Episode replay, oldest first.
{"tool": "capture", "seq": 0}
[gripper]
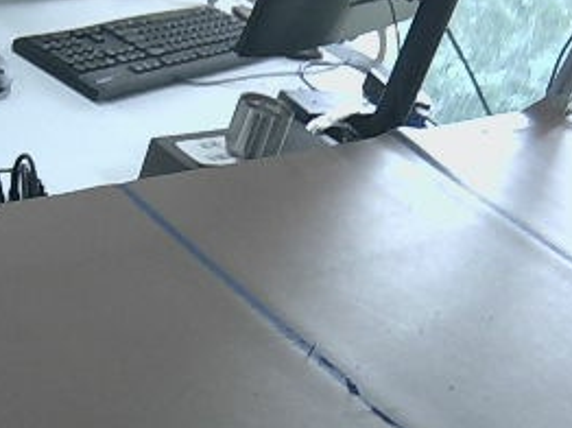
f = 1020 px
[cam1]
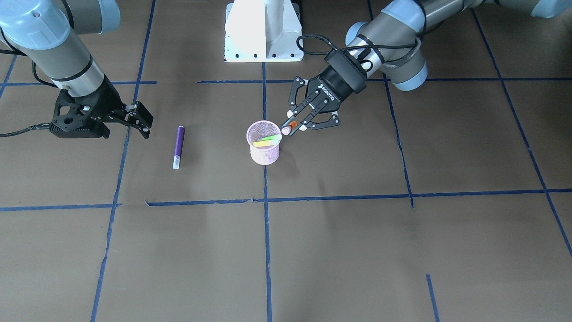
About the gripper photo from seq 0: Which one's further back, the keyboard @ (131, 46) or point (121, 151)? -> keyboard @ (131, 46)
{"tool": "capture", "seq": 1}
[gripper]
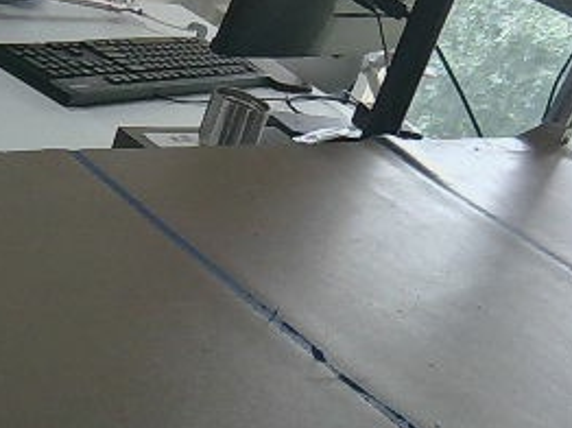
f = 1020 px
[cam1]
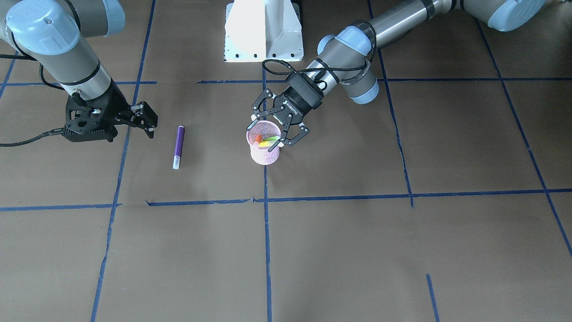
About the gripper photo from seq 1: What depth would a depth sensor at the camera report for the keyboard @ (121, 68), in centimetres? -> 125.7
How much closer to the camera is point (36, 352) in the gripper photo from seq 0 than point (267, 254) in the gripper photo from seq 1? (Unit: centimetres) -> 11.6
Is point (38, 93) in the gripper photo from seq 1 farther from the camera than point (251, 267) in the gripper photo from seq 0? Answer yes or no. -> Yes.
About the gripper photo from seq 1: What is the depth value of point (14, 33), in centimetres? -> 128.7
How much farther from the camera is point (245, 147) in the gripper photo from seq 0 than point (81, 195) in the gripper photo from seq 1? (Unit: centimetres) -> 33.1
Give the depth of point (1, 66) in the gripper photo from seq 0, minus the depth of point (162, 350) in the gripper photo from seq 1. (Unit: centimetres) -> 56.7
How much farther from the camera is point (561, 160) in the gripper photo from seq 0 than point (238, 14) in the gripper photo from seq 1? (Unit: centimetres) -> 28.4
